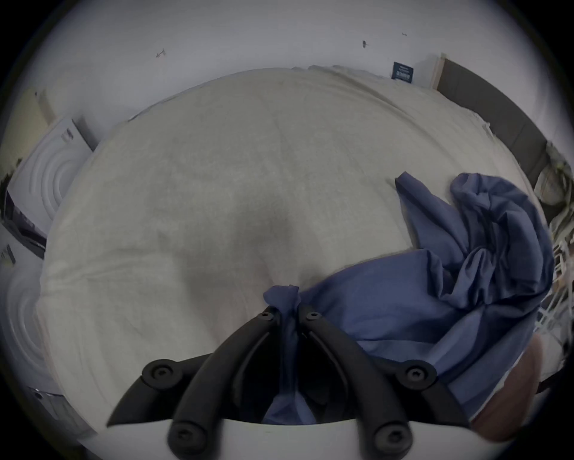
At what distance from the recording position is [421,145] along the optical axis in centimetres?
20.5

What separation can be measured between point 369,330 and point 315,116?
0.28 m

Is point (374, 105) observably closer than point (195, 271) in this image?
No

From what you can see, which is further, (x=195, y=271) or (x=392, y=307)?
(x=195, y=271)

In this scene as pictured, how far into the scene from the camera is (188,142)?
216 mm

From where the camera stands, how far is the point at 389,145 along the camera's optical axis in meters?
0.20

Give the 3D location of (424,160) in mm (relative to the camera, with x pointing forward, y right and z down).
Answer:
(186, 205, -105)

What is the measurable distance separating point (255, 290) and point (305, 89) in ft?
1.39

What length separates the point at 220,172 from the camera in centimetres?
17.5

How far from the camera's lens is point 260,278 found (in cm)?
12.2

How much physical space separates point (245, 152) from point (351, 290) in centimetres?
18.5

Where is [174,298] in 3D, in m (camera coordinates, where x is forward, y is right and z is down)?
(0.113, -0.093, 0.056)

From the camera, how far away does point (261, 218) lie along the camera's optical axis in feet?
0.48

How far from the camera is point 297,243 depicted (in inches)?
5.29

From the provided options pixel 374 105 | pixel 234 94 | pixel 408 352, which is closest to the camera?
pixel 408 352

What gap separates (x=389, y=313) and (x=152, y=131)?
527 millimetres

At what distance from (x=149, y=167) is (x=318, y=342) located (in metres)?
0.30

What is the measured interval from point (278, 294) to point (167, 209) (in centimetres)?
14.7

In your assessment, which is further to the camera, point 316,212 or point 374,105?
point 374,105

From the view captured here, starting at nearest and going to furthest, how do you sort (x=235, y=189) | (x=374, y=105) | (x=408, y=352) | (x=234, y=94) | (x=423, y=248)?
1. (x=408, y=352)
2. (x=423, y=248)
3. (x=235, y=189)
4. (x=374, y=105)
5. (x=234, y=94)

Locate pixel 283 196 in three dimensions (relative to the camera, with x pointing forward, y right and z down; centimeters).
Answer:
(15.5, -0.3, -3.1)

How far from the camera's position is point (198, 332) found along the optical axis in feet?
0.34

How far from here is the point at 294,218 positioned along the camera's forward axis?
5.70 inches
